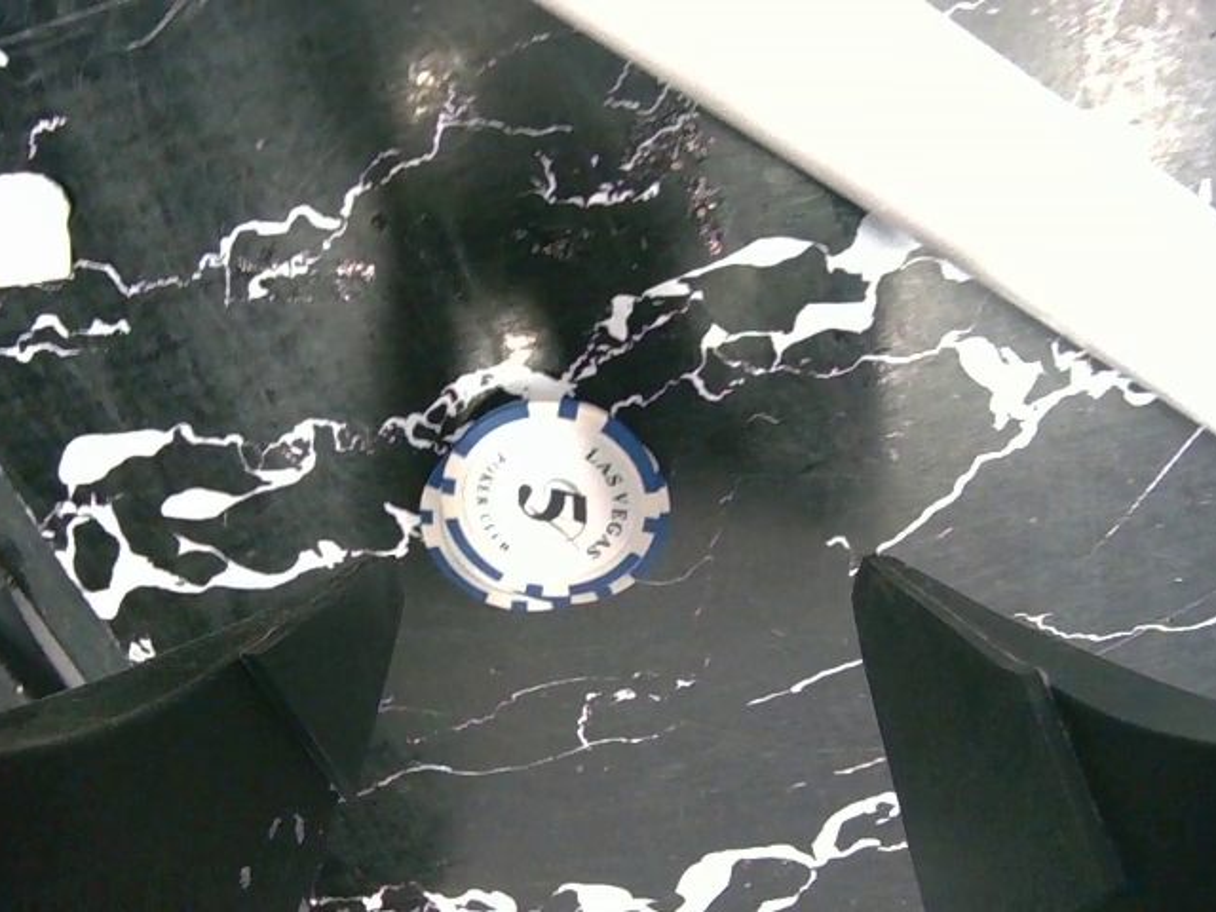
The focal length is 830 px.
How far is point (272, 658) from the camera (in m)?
0.10
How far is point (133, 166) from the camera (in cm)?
13.5
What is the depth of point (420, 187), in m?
0.14
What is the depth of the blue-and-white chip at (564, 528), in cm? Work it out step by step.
True size ≈ 4.3 cm
Opposite edges: (468, 433), (624, 588)
Size in the image = sqrt((624 - 468)^2 + (588 - 433)^2) = 220 px
Distance = focal length * true size / size in the image = 830 * 4.3 / 220 = 16.2 cm
